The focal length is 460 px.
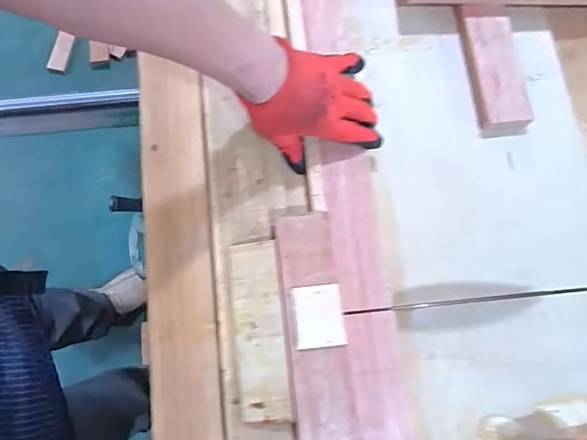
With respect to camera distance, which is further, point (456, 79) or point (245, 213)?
point (456, 79)

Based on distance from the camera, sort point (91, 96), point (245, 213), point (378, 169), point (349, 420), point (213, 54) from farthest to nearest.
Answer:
point (91, 96)
point (378, 169)
point (245, 213)
point (349, 420)
point (213, 54)

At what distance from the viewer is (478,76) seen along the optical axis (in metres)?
0.578

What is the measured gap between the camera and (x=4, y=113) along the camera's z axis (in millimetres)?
636

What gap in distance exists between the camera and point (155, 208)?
541 millimetres

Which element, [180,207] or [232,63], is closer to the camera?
[232,63]

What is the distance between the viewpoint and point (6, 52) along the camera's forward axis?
1.353 meters

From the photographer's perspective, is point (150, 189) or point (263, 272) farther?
point (150, 189)

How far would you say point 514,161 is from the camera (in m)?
0.571

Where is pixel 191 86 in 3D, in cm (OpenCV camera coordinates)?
(-13.2, -17.1, 57.8)

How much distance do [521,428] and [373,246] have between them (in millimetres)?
246

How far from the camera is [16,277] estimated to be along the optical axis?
0.555 m

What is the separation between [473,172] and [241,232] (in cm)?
29.0

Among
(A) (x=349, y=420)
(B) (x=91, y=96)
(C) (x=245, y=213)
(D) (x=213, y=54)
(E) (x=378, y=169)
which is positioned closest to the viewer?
(D) (x=213, y=54)

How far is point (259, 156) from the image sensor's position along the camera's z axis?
1.705 feet

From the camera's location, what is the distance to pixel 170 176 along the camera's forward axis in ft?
1.793

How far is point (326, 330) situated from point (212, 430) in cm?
17.3

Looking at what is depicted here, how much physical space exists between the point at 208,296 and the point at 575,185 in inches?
17.96

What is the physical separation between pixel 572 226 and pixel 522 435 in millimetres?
241

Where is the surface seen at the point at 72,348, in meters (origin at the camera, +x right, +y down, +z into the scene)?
(-0.585, 0.340, 1.184)

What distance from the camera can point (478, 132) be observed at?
57.4 centimetres

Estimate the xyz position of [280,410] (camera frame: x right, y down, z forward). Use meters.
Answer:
(-0.014, 0.183, 0.448)

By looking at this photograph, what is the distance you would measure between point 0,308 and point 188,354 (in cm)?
23.6
